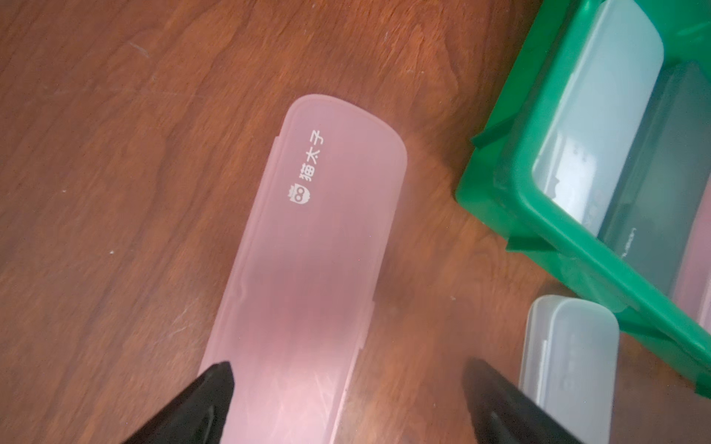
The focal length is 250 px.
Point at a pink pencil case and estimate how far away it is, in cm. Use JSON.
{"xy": [290, 330], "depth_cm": 12.9}
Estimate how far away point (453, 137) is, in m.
0.177
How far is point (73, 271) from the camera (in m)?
0.120
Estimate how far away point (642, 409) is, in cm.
21.8
